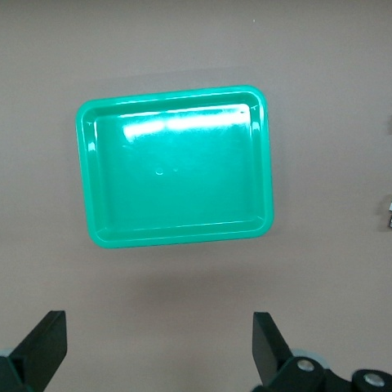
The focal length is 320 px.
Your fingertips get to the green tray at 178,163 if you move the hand 0.2 inches right, 3.6 inches up and 16.7 inches forward.
